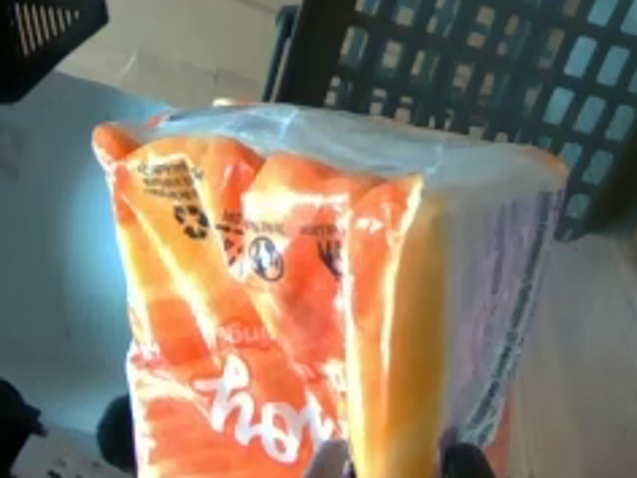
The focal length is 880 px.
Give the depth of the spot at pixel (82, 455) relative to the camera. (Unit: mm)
535 millimeters

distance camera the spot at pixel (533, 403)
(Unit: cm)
71.7 centimeters

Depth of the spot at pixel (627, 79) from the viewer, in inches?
21.2 inches

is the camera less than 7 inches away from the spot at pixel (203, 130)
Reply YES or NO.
YES

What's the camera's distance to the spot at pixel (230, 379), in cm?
11.4 centimeters

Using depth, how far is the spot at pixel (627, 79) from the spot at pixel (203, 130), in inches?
19.2 inches

